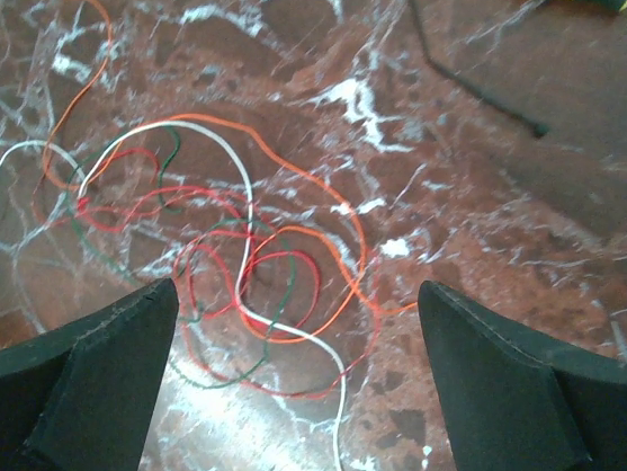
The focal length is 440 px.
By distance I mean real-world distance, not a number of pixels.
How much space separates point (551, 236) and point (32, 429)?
33.0cm

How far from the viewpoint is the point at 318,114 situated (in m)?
0.369

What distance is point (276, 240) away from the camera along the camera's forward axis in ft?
1.191

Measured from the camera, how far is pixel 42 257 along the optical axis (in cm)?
41.4

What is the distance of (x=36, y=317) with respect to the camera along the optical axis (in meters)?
0.407

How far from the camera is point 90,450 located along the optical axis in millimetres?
88

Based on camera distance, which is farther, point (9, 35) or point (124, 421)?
point (9, 35)

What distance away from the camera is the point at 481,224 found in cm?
32.9

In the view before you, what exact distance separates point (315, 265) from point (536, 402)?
279 millimetres

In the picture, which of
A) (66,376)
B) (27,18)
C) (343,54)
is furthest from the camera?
(27,18)

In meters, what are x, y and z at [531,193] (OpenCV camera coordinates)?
(0.159, -0.031, 0.324)

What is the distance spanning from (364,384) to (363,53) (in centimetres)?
26.5

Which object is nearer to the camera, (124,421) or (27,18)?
(124,421)

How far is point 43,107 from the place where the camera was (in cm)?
43.7

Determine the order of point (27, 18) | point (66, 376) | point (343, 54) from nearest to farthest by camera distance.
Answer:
1. point (66, 376)
2. point (343, 54)
3. point (27, 18)

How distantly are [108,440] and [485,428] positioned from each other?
8.3 centimetres

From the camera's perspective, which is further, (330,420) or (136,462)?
(330,420)

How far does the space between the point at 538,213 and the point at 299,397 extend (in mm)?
224

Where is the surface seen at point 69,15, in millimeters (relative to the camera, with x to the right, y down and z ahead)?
(-253, -228, 445)

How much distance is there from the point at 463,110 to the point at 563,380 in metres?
0.309

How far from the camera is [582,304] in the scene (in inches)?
12.10

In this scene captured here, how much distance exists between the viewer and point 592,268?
12.16 inches

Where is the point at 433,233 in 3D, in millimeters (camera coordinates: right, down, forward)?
(90, -1, 336)
